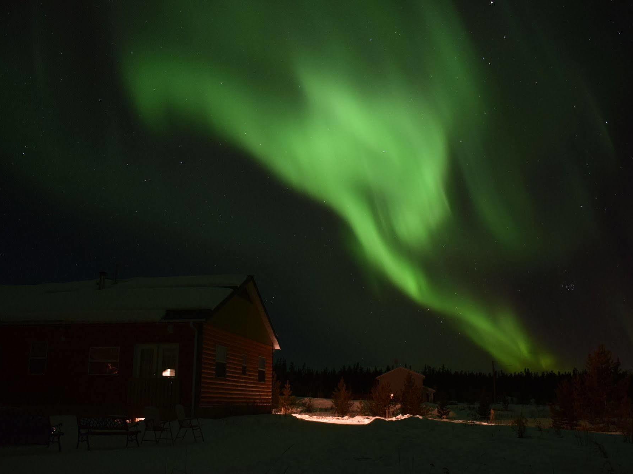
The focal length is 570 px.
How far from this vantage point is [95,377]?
1860 cm

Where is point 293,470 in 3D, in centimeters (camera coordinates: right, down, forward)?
(-35, 354, 862)

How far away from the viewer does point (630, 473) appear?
316 inches

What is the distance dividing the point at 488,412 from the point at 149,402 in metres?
22.8

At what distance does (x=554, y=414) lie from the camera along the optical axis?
94.1 feet

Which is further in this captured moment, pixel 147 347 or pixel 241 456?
pixel 147 347

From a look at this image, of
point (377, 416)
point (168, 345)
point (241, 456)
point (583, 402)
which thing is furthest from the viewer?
point (583, 402)

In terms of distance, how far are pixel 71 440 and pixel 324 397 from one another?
179 ft

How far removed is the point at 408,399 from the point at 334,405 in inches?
139

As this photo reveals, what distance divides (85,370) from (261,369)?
8.36m

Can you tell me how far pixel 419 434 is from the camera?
39.9 ft

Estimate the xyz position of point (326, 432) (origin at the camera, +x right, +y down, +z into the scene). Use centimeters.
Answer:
(26, 492, 1423)

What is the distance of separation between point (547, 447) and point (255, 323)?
15364 millimetres

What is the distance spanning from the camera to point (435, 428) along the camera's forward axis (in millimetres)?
13476

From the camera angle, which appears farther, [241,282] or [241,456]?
[241,282]

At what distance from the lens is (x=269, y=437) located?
13.7 m

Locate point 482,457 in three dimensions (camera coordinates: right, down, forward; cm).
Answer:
(279, 371, 948)

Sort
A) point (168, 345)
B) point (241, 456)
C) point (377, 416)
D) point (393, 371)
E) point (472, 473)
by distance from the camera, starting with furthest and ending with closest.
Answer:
point (393, 371)
point (377, 416)
point (168, 345)
point (241, 456)
point (472, 473)

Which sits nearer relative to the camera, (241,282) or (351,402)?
(241,282)

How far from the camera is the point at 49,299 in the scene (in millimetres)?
21341

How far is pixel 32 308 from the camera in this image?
2031 centimetres

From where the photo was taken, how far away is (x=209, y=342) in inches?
740

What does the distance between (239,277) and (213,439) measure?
30.2ft
